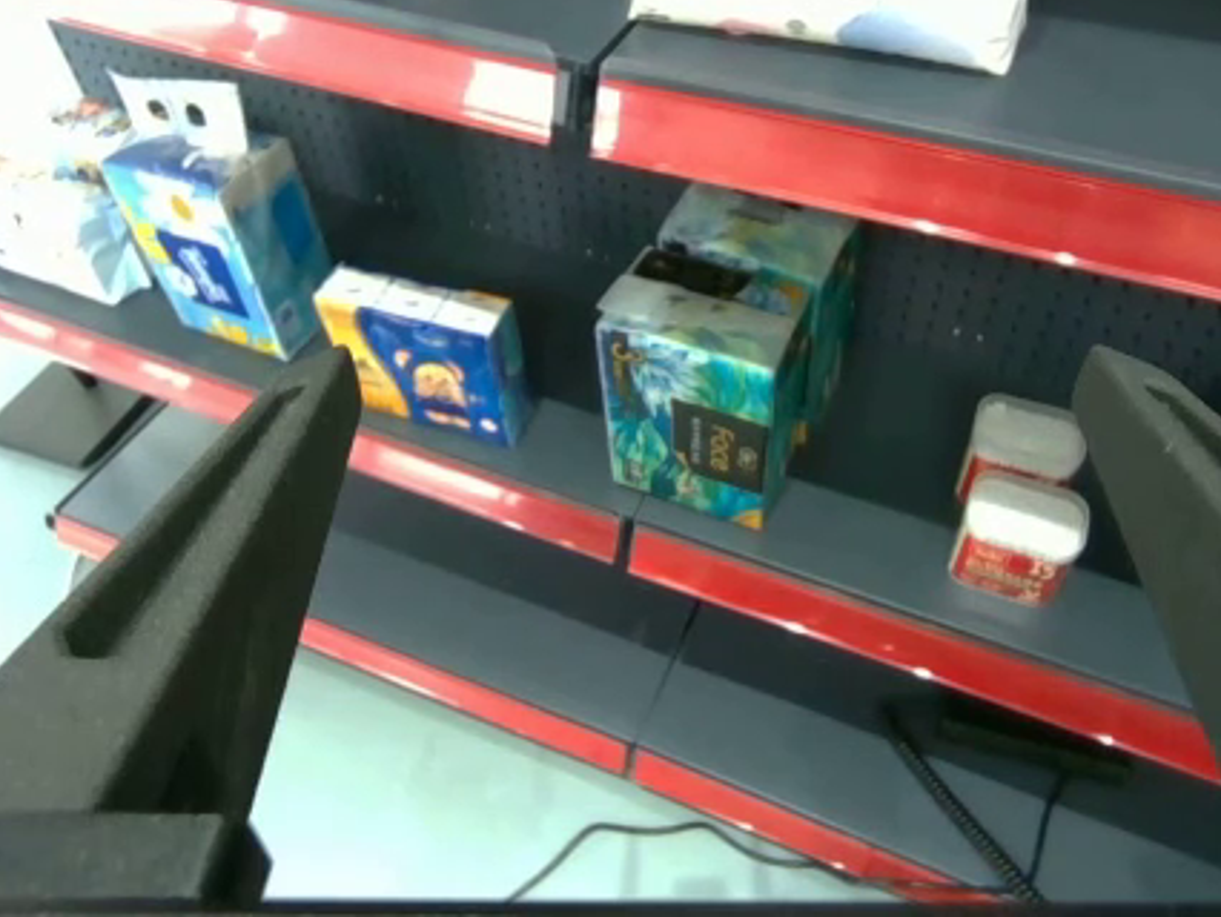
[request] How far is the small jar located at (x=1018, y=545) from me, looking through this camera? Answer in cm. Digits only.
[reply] 65.9
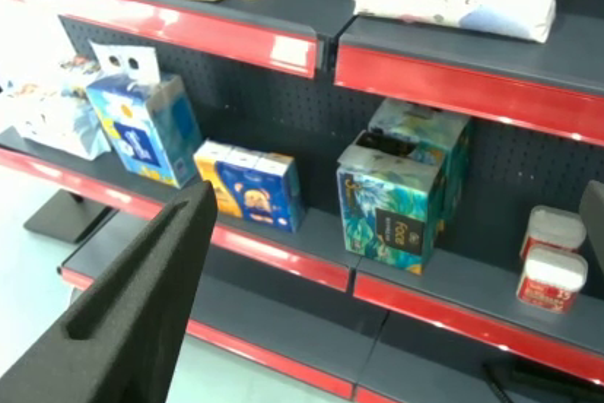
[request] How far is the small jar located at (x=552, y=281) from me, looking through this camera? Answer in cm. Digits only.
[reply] 65.9
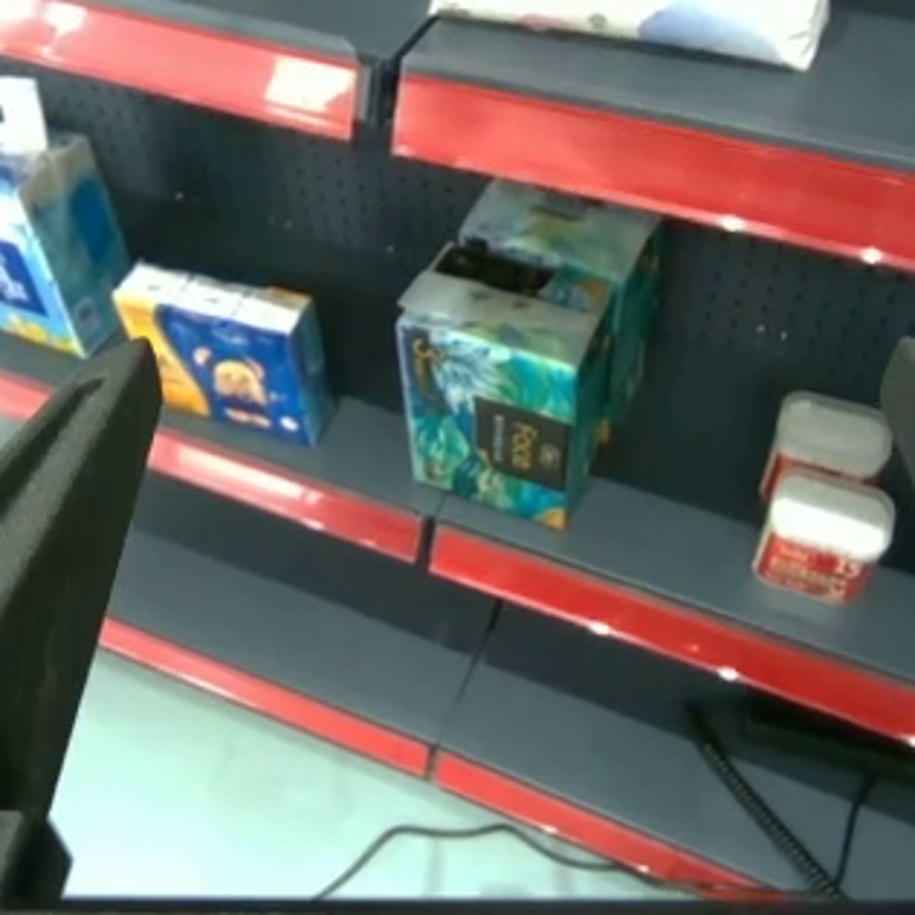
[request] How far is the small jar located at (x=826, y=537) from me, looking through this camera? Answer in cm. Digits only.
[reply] 65.9
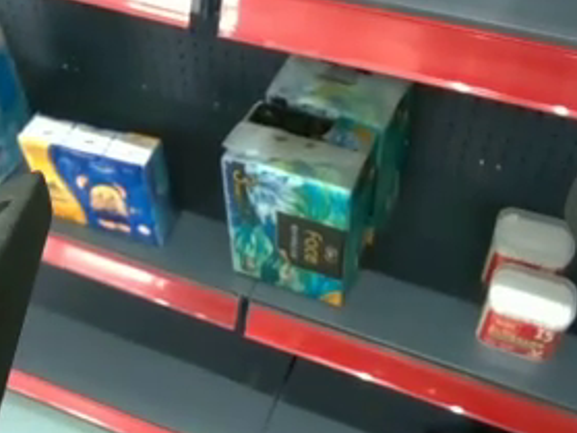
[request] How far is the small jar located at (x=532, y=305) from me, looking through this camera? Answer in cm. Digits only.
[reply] 65.7
